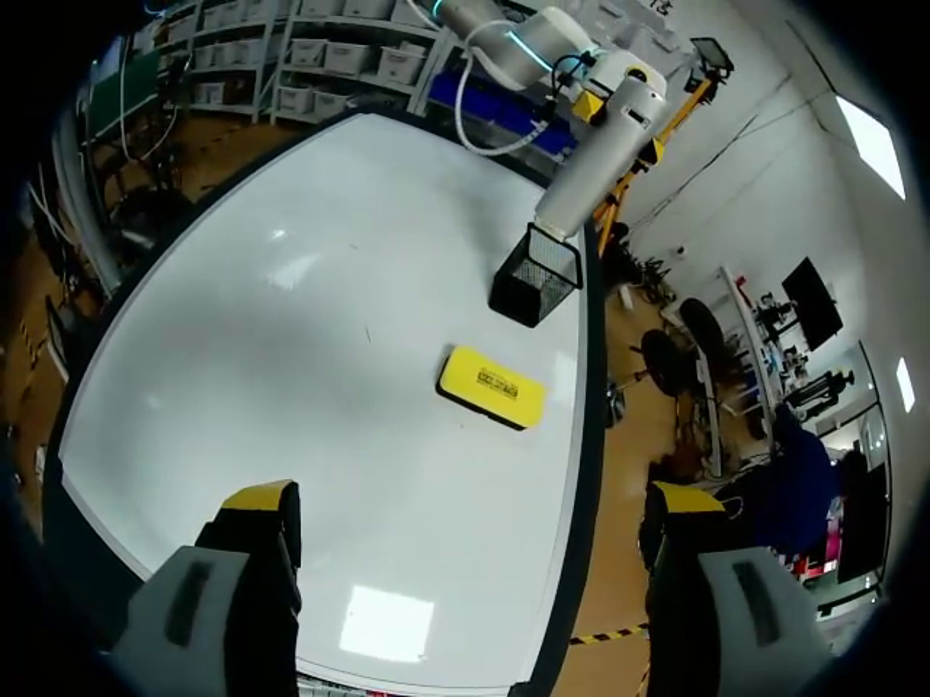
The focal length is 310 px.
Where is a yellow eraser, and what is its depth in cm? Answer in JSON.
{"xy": [480, 384], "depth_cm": 30.4}
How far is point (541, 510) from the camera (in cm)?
29.0
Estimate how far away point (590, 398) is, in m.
0.389
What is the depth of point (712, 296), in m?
2.024
